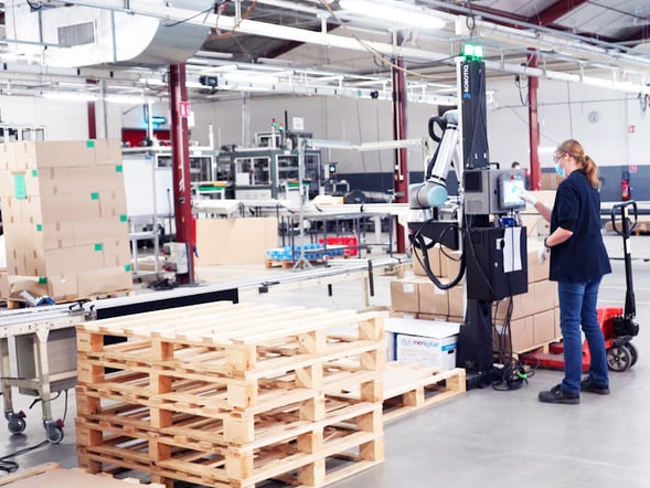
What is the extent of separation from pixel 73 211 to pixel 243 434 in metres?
3.48

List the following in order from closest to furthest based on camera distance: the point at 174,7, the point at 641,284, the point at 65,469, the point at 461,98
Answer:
the point at 65,469 → the point at 461,98 → the point at 174,7 → the point at 641,284

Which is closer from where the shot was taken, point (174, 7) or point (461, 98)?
point (461, 98)

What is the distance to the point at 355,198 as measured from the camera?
20155 mm

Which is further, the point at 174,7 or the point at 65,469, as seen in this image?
the point at 174,7

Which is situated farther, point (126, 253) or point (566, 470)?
point (126, 253)

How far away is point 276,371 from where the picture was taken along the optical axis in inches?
172

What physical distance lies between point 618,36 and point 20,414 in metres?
18.9

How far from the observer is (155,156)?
10.5m

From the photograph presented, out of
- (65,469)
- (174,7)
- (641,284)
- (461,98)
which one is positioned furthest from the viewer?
(641,284)

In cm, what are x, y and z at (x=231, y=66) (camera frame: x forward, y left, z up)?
(1543, 165, 312)

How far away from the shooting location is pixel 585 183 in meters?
6.01

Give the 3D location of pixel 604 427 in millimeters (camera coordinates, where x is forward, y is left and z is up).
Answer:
(5471, -1740, -1145)

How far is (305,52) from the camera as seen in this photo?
21342 mm

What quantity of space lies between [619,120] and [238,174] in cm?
956

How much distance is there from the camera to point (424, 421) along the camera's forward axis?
5.82 meters

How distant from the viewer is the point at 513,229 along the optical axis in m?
6.57

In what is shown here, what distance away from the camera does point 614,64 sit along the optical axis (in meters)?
16.8

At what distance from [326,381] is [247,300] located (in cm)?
316

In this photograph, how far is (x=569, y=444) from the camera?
16.9 ft

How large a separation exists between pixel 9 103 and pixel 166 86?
22.1 feet

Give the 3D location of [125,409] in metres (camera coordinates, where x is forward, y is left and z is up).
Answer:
(5.28, 1.20, -0.99)

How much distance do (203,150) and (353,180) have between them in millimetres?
7552
